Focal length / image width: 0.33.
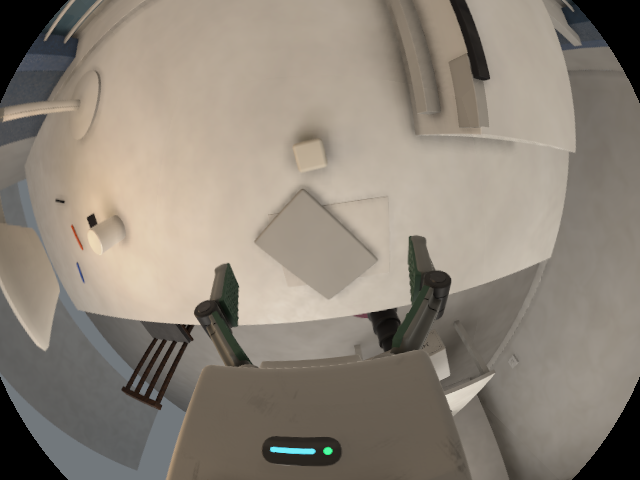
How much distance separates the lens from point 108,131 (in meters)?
0.34

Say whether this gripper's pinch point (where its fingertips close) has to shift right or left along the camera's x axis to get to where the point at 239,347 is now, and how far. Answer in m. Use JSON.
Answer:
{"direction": "left", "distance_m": 0.036}

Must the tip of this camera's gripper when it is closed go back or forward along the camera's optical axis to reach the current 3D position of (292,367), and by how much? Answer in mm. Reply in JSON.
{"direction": "back", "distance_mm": 98}

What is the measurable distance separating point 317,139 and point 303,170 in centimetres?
6.4

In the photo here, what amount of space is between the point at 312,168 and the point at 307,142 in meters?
0.05

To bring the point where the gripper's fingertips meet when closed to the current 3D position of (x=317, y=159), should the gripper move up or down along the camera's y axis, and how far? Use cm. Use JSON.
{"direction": "up", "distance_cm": 16.7}

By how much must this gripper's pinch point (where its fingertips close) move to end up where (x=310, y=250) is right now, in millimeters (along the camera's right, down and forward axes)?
(-22, 7, 340)

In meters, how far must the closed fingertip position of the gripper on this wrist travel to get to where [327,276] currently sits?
0.38

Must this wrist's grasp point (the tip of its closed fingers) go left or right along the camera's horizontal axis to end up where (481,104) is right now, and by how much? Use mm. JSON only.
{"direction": "right", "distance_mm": 215}

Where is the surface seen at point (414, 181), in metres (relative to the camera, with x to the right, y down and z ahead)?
(0.220, -0.136, 0.441)

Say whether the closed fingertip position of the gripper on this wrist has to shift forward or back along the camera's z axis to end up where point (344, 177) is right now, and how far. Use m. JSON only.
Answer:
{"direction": "forward", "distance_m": 0.282}

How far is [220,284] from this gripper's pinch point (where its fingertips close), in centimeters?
7.3

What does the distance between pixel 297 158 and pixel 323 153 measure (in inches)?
1.93

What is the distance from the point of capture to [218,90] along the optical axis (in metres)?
0.34

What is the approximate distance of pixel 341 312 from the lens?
0.61 m

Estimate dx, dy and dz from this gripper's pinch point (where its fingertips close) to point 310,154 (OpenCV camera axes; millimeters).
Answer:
(-16, -176, 207)

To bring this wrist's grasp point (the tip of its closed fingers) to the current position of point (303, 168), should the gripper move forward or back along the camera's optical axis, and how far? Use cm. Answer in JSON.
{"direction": "forward", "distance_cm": 21.9}

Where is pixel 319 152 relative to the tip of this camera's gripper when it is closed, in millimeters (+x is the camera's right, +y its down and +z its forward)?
(0, -179, 206)

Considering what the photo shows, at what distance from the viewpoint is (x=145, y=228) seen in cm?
48.1

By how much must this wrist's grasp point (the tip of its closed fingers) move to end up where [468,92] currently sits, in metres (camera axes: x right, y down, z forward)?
(0.203, -0.219, 0.026)
